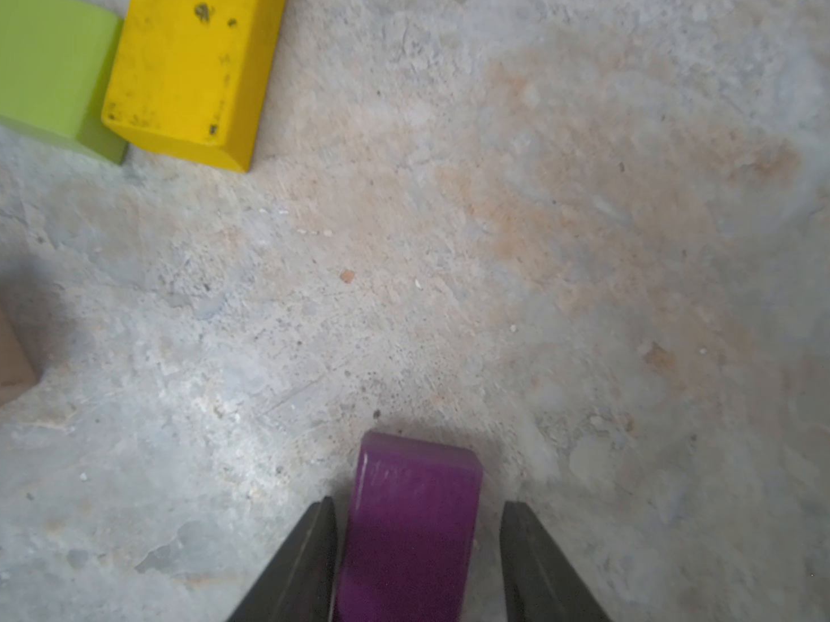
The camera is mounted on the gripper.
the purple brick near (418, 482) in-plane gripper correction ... left by 1 millimeter / up by 16 millimeters
